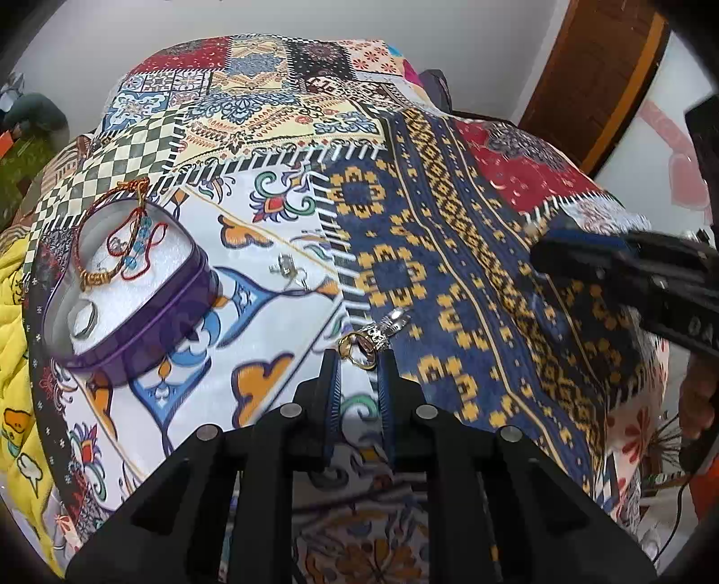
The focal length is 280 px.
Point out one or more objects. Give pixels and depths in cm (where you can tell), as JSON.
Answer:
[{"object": "wooden door", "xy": [593, 77]}, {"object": "yellow blanket", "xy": [14, 315]}, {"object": "red cord bracelet", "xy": [122, 243]}, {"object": "silver ring", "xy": [86, 319]}, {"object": "purple heart-shaped tin", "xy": [135, 297], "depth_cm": 9.5}, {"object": "small silver earring", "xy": [286, 270], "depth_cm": 14.4}]

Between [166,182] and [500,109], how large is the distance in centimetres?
224.6

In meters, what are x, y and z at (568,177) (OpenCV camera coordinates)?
(0.216, -0.117, 0.210)

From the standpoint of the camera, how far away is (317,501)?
7.9 centimetres

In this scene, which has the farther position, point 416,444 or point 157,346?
point 157,346

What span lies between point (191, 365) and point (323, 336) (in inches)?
2.55

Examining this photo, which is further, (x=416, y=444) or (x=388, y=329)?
(x=388, y=329)

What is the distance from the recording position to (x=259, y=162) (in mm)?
170

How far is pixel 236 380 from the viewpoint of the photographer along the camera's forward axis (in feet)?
0.349

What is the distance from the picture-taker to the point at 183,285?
3.96 inches

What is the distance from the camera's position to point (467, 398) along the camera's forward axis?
12.1cm

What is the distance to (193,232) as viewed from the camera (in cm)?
14.5

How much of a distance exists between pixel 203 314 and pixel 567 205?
26.5 cm

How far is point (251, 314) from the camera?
12.7 centimetres

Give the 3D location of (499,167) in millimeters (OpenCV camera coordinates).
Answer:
(135, -119, 225)

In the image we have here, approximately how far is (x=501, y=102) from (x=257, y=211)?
7.157 ft

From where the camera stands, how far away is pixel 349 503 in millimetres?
80

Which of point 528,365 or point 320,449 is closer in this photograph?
point 320,449
